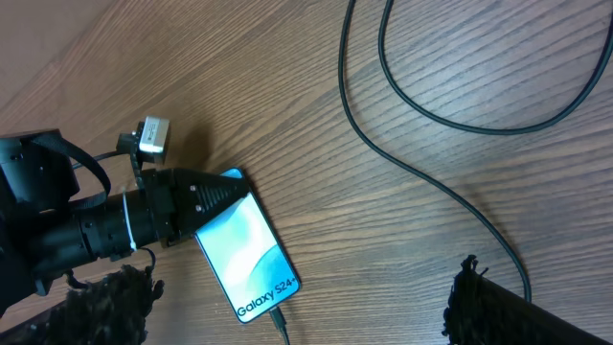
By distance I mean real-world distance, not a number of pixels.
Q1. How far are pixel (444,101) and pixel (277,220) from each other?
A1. 21.4 centimetres.

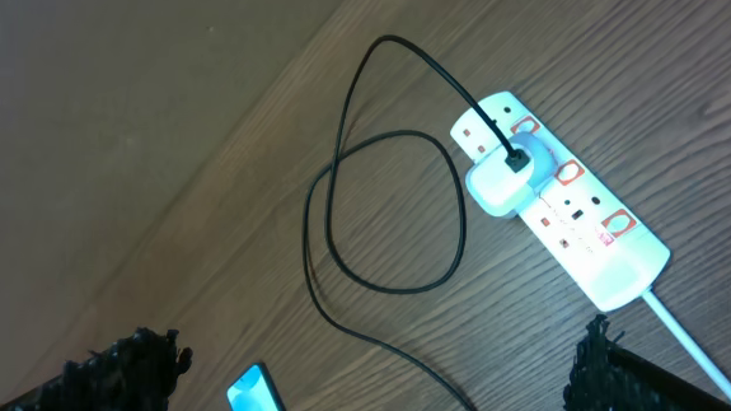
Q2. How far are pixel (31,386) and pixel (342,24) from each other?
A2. 96.7 centimetres.

